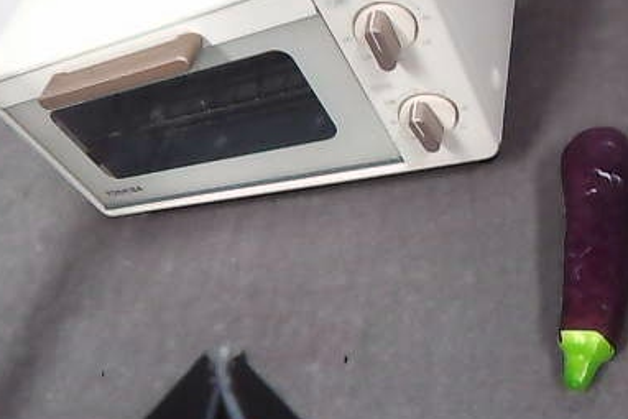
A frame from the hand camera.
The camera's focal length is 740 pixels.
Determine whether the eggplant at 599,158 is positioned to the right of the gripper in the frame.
yes
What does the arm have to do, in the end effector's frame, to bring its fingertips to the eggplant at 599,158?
0.218 m to the right, 0.047 m down and 0.304 m forward
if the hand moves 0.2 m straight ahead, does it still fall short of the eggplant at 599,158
yes
